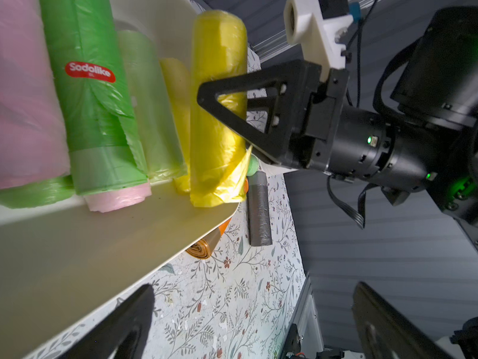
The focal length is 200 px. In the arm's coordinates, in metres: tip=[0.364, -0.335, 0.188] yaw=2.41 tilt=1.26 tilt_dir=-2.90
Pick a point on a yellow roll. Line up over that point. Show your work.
Yellow roll: at (219, 153)
Going straight down, the gripper lands at: (82, 288)
Error right in the image ≈ 0.009 m
Error up in the image ≈ 0.087 m
Image right, in the arm's axes = (cos(yaw), sin(yaw)) = (cos(2.41), sin(2.41)) = (-0.744, 0.668)
Image up, in the arm's axes = (-sin(yaw), cos(yaw)) = (-0.668, -0.744)
Move = error right · image right + error up · image up = 0.009 · (-0.744, 0.668) + 0.087 · (-0.668, -0.744) = (-0.065, -0.059) m
Goal = tip + move = (0.364, -0.335) + (-0.065, -0.059) = (0.299, -0.394) m
Distance to move = √((-0.065)² + (-0.059)²) = 0.088 m
Lined up before the move (within 0.02 m)? 0.088 ≥ 0.02, so no
